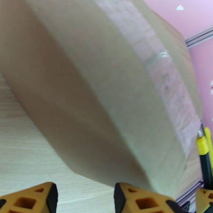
> In a straight line, how far is the knife @ (206, 156) from the fingertips? I need it in inches.
about 5.3 inches
